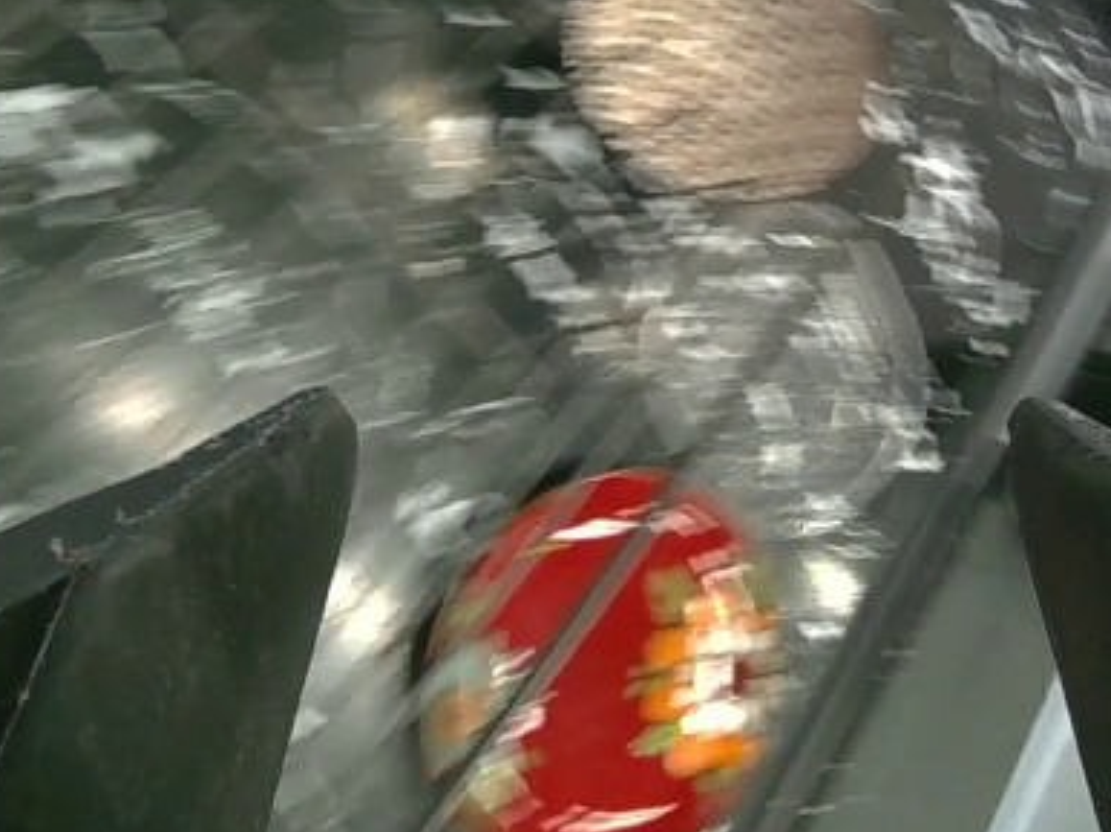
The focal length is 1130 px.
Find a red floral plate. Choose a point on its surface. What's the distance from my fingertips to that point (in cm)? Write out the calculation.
Where the fingertips would meet: pixel (686, 418), depth ≈ 14.9 cm
Red floral plate: pixel (623, 764), depth ≈ 44.7 cm
Forward = object depth - fingertip depth = 44.7 - 14.9 = 29.8 cm
Right of the fingertips ≈ -2.9 cm
Down from the fingertips ≈ 17.7 cm
Total distance = √(forward² + right² + down²) = √(29.8² + (-2.9)² + 17.7²) = 34.8 cm
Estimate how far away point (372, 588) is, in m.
0.40
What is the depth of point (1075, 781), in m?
0.62
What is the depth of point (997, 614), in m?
0.60
